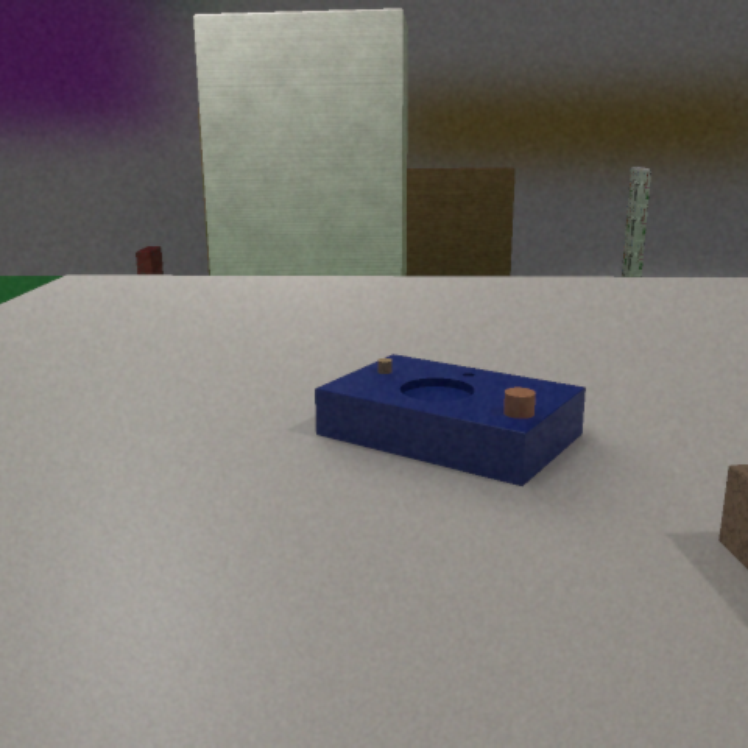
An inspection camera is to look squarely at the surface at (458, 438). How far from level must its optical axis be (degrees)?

0

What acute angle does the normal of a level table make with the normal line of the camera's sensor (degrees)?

73

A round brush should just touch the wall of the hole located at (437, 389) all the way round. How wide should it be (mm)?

39

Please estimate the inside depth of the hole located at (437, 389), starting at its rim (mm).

5

